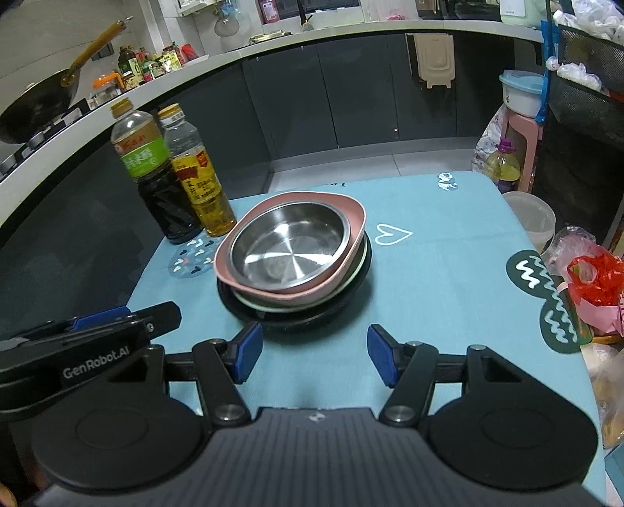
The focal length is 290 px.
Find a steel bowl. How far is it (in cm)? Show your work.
Pixel: (287, 247)
Edges: (228, 261), (350, 230)
Apparent span = √((350 − 228)² + (261 − 230)²) = 126 px
Real span ≈ 11.2 cm
Depth = focal length × real span ÷ apparent span = 290 × 11.2 ÷ 126 = 25.8 cm
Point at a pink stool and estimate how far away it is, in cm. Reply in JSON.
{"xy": [525, 125], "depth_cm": 76.6}
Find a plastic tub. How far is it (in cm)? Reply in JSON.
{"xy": [534, 213], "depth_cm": 80.1}
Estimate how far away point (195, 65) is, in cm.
76.0
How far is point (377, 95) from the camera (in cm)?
129.4
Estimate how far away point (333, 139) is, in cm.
150.6
